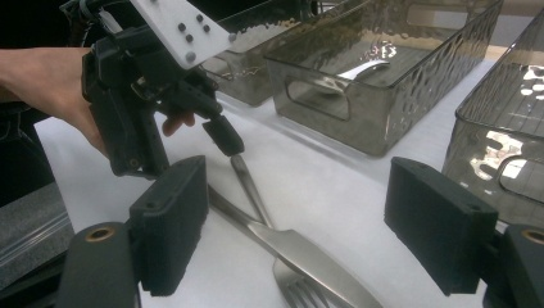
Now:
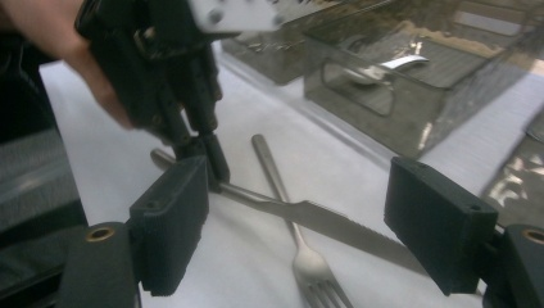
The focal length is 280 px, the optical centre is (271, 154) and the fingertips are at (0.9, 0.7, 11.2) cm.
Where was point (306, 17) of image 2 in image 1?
[267, 42]
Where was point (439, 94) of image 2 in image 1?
[385, 92]
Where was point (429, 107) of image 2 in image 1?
[379, 105]
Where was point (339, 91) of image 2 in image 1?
[306, 104]
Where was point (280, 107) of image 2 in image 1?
[255, 126]
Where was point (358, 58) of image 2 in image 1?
[318, 71]
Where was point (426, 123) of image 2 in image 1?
[386, 121]
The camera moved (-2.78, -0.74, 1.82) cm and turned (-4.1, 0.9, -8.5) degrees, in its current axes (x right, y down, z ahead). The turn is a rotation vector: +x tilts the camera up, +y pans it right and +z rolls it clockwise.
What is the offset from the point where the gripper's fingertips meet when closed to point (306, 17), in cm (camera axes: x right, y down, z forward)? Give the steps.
Same point in image 1: (267, 42)
Lens distortion: small
Without the rotation = (267, 42) rotated by (4.1, -0.9, 8.5) degrees = (281, 18)
Shift in x = 281 - 306 = -25 px
Pixels from centre = 281 - 271 = 10 px
Depth = (focal length × move right - pixels from centre × move ahead) / shift = (280 × (-2.78) - 10 × 1.82) / (-25) = (-778.4 - 18.2) / (-25) = -796.6 / (-25) = 31.9 cm
Right of the camera = (x - centre x) × depth / focal length = (306 - 271) × 31.9 / 280 = 4.0 cm
Down from the camera = (y - centre y) × depth / focal length = (17 - 154) × 31.9 / 280 = -15.6 cm
From the fingertips = (right, down, depth) - fingertips = (4.0, -15.6, 31.9) - (0.9, 0.7, 11.2) = (3.1, -16.3, 20.7) cm
Is that point where the fingertips would close? no
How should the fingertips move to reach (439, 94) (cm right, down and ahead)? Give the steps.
Same point in image 1: (385, 92)
Lens distortion: small
Without the rotation = (385, 92) rotated by (4.1, -0.9, 8.5) degrees = (391, 89)
Shift in x = 391 - 439 = -48 px
Pixels from centre = 391 - 271 = 120 px
Depth = (focal length × move right - pixels from centre × move ahead) / shift = (280 × (-2.78) - 120 × 1.82) / (-48) = (-778.4 - 218.4) / (-48) = -996.8 / (-48) = 20.8 cm
Right of the camera = (x - centre x) × depth / focal length = (439 - 271) × 20.8 / 280 = 12.5 cm
Down from the camera = (y - centre y) × depth / focal length = (94 - 154) × 20.8 / 280 = -4.5 cm
From the fingertips = (right, down, depth) - fingertips = (12.5, -4.5, 20.8) - (0.9, 0.7, 11.2) = (11.6, -5.2, 9.6) cm
Is that point where the fingertips would close? no
